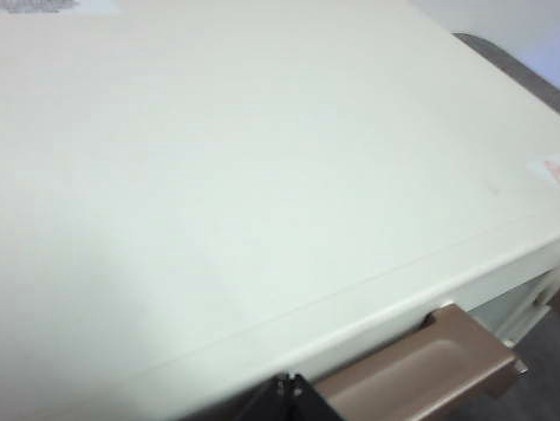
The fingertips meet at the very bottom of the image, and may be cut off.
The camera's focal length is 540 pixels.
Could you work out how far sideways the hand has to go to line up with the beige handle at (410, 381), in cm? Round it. Should be 3 cm right.
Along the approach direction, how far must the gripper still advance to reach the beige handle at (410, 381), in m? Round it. I'd say 0.03 m.
